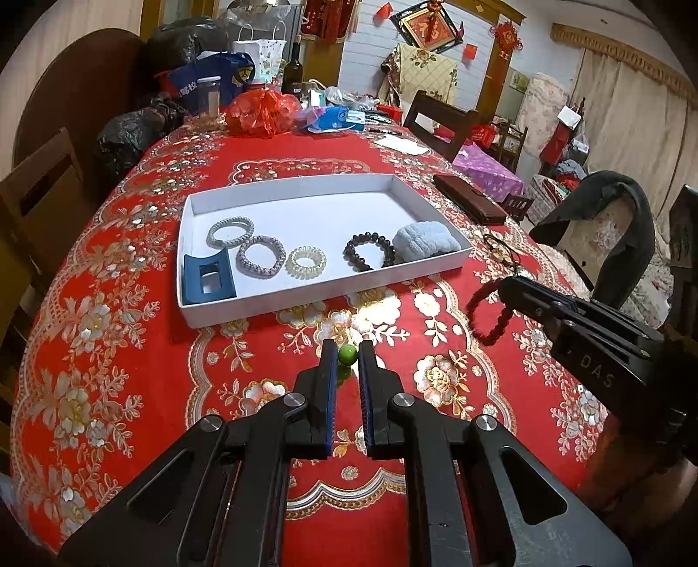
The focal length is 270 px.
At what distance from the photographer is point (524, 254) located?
1.306ft

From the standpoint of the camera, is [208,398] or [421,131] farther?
[421,131]

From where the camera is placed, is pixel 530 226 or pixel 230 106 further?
pixel 530 226

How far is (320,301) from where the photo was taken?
0.877ft

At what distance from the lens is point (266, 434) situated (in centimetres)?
6.5

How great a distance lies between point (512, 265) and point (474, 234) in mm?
85

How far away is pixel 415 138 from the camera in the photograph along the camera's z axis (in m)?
0.813

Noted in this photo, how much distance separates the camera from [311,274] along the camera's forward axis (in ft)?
0.925

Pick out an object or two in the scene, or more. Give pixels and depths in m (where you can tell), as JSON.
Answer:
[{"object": "red bead bracelet", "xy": [489, 314]}, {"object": "red tablecloth", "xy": [175, 393], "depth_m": 0.177}]

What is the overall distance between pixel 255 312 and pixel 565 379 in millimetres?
363

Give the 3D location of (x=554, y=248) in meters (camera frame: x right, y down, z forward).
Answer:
(1.071, -0.189, 1.062)

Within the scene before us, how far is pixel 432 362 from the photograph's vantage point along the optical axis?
235 mm

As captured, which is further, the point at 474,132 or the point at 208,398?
the point at 474,132

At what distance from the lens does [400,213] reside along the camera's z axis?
40.6 cm

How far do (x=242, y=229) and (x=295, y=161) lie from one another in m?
0.259

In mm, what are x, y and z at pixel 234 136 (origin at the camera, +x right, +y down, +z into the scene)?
(-300, -406, 607)

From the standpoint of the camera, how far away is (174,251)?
11.27 inches

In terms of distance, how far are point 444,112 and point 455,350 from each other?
911mm
